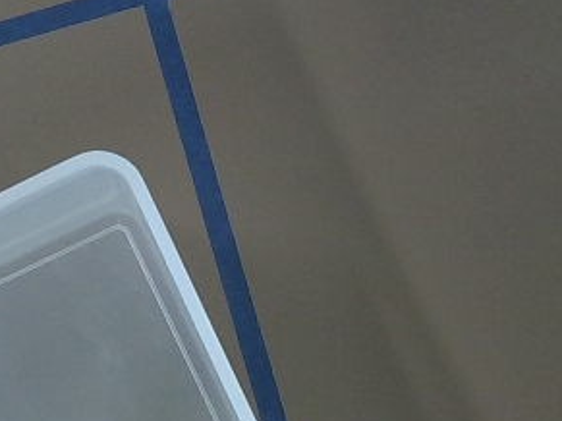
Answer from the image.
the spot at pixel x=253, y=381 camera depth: 36 centimeters
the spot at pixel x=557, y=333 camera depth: 37 centimeters
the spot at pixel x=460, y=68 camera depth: 38 centimeters
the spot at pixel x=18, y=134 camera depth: 36 centimeters
